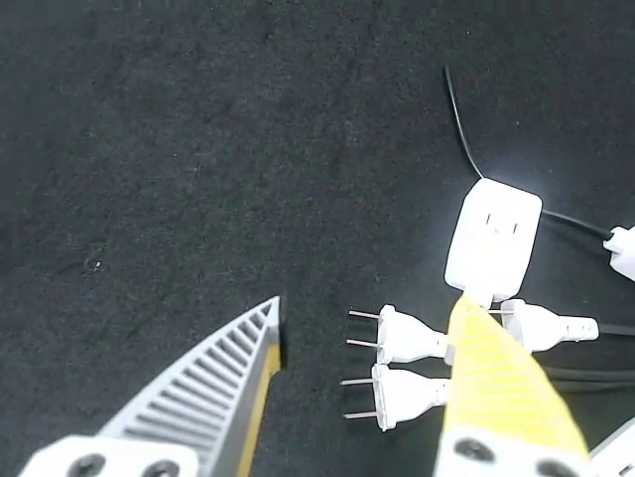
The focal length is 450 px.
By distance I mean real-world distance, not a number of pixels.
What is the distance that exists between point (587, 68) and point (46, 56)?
29.0 centimetres

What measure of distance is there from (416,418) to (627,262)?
0.376ft

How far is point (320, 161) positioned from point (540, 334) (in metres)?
0.123

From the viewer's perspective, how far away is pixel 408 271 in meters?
0.204

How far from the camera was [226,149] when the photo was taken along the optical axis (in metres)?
0.222

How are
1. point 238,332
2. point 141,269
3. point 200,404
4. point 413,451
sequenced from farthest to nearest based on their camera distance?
point 141,269
point 413,451
point 238,332
point 200,404

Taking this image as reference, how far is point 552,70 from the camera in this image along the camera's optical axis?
0.805 ft

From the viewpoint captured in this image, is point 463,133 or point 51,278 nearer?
point 51,278

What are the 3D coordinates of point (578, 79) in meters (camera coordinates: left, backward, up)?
(-0.147, -0.244, 0.083)

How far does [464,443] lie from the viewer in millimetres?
77

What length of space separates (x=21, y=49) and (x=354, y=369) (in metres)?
0.235

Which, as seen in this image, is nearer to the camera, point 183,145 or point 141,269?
point 141,269

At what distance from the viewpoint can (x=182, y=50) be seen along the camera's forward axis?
0.242 m

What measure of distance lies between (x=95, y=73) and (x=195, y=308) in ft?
0.448

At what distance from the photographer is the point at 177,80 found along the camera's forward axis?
0.235 m

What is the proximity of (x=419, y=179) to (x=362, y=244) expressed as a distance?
0.045 meters

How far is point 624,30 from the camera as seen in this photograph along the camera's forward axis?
0.843ft

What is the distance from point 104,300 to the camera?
195mm

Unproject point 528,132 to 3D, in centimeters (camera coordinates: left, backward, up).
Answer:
(-11.3, -23.1, 5.2)

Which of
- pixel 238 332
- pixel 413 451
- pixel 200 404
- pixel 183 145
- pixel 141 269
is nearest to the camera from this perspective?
pixel 200 404

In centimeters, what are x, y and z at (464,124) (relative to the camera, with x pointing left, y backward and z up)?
(-8.1, -23.1, 5.6)

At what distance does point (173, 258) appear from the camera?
0.664 ft

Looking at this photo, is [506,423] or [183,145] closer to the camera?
[506,423]
